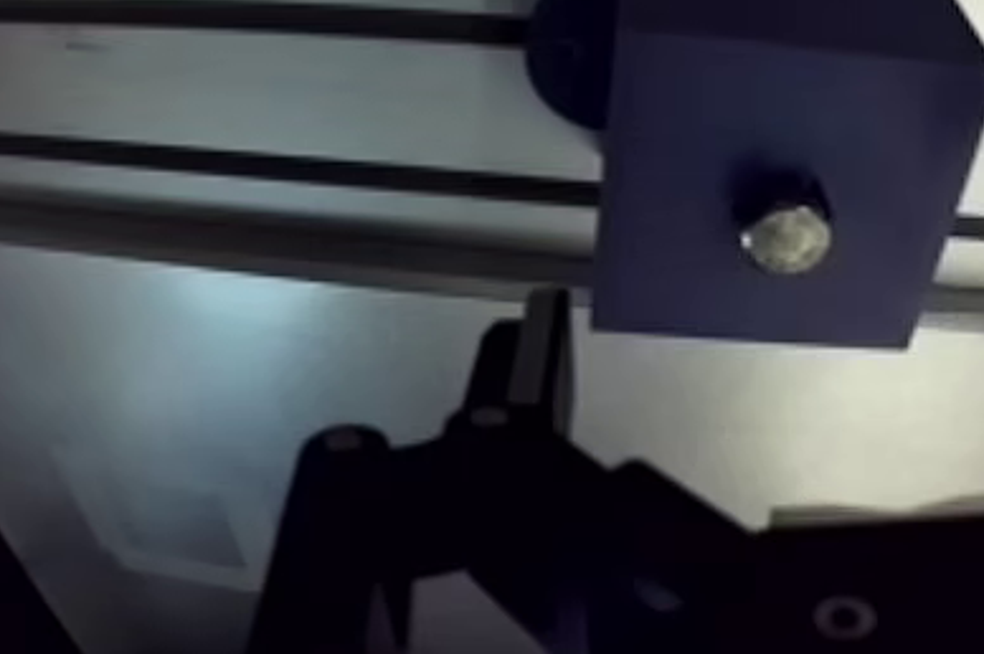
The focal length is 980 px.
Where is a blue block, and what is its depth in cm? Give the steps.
Pixel: (782, 130)
Edge pixels: (610, 119), (972, 151)
Size in the image = sqrt((972 - 610)**2 + (151 - 119)**2) = 363 px
True size ~ 7.3 cm
Depth = focal length * true size / size in the image = 980 * 7.3 / 363 = 19.7 cm
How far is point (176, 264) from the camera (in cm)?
28.5
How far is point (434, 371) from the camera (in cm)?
31.1
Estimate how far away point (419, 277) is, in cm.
29.0
